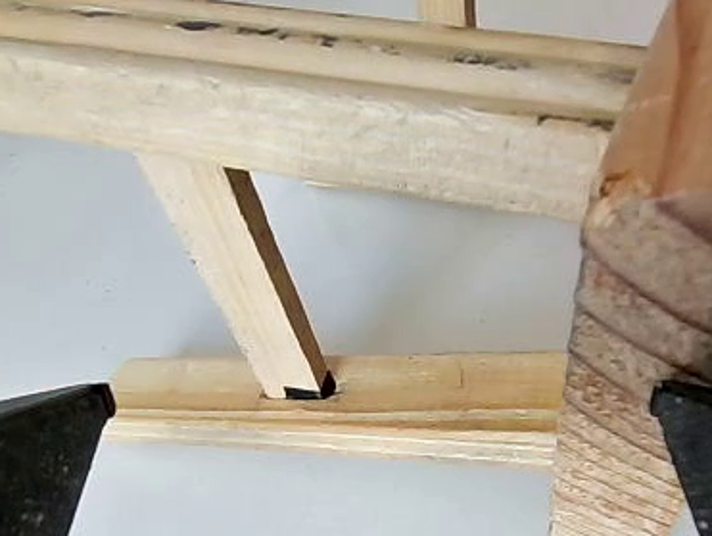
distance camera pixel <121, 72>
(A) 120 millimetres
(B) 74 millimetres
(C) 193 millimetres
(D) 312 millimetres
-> (A) 120 millimetres
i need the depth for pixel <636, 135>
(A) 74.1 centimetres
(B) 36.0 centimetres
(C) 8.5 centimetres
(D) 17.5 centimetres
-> (C) 8.5 centimetres
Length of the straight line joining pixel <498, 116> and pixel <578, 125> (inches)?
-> 0.5 inches
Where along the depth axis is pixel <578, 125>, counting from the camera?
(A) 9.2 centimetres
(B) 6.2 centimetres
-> (A) 9.2 centimetres
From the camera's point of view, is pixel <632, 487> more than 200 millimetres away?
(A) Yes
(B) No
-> (B) No
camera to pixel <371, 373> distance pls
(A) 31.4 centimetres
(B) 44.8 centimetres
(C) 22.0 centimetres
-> (C) 22.0 centimetres
